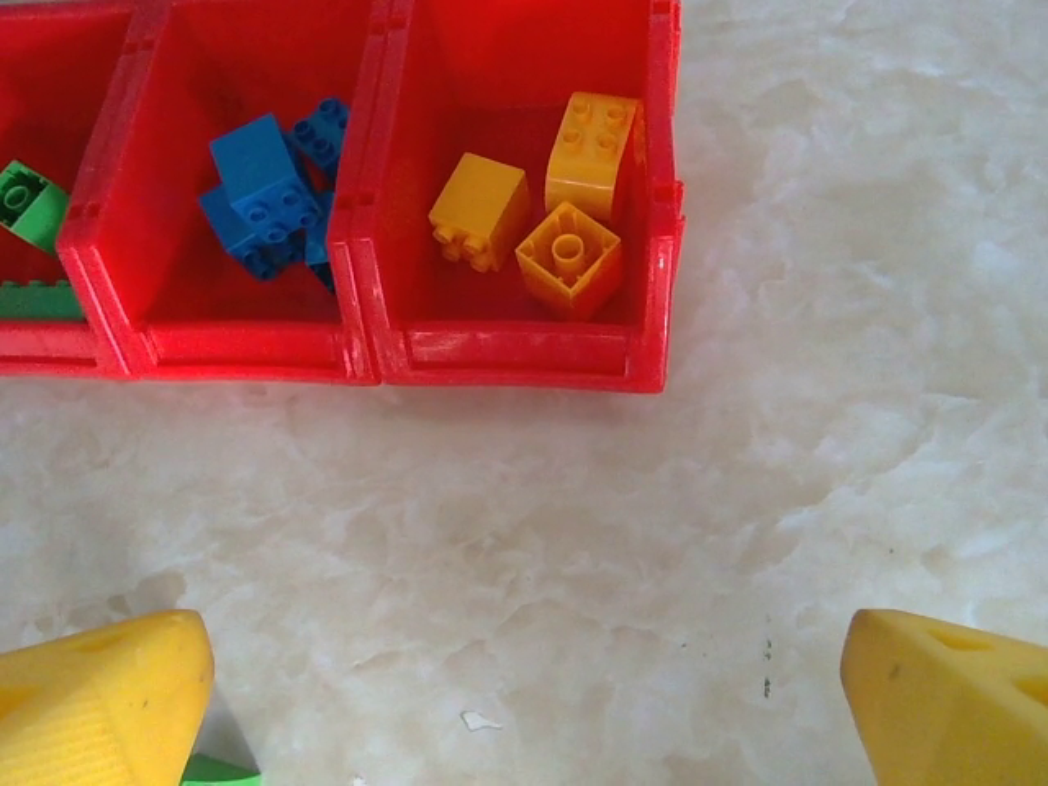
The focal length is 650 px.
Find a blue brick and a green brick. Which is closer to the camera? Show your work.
Blue brick: at (259, 171), depth ≈ 27.7 cm
Green brick: at (35, 302), depth ≈ 31.5 cm
Depths: 27.7 < 31.5
Closer: blue brick
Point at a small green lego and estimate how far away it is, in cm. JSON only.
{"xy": [35, 203], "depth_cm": 31.8}
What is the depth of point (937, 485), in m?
0.26
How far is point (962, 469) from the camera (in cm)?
25.9
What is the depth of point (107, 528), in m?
0.31
